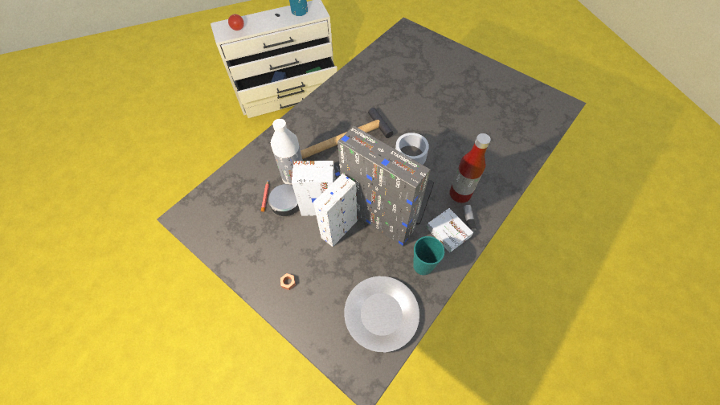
[request] which one closer to camera, the box at pixel (311, 182) or the point at (456, 198)?
[reply] the box at pixel (311, 182)
[request] From where the camera stands, is the can at pixel (283, 200) or the point at (149, 252) closer?
[reply] the can at pixel (283, 200)
[request] what is distance of the bottle at pixel (470, 170) to the camera
Give it in m.
[reply] 0.897 metres
[request] Say the depth of the point at (684, 153). Give it in m.
[reply] 2.150 metres
[request] Estimate the distance between the camera and the point at (403, 300). Give it in m.
[reply] 0.875 metres
[request] From the camera, how far is the point at (391, 333)? Give it in m.
[reply] 0.843 metres
[request] Give me the depth of the point at (425, 214). Give it in m.
[reply] 1.002 metres
